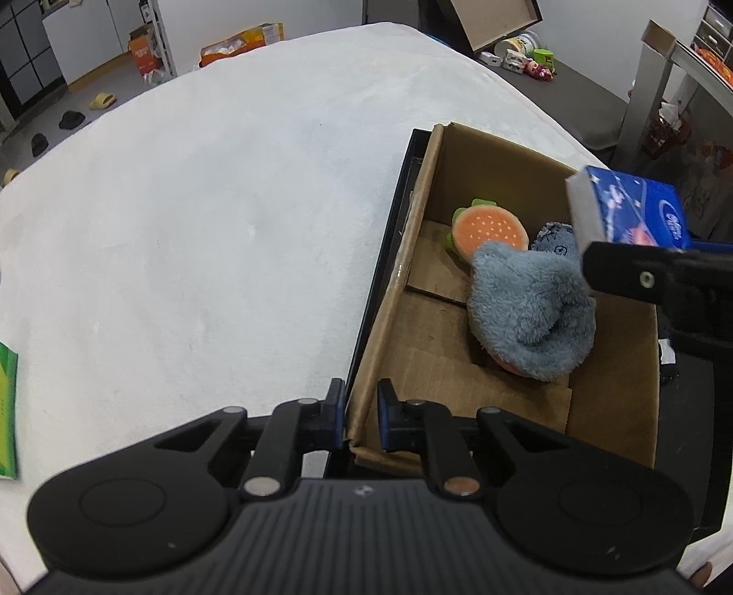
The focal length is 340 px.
the depth at the point at (582,92)? -> approx. 498 millimetres
Depth reading at the point at (206,200)? -> approx. 273 millimetres
Estimate how far from the lens the point at (342,279) is. -> approx. 238 millimetres
Say the depth of the point at (164,254). -> approx. 246 millimetres
Distance of the point at (264,92) from the lens? -> approx. 361 millimetres
The point at (182,529) vs the point at (199,96): is the first one nearer the camera? Write 1 for yes and 0 for no. -> 1
What is the Euclidean distance between the point at (342,279) and the point at (264,92)? -> approx. 303 millimetres
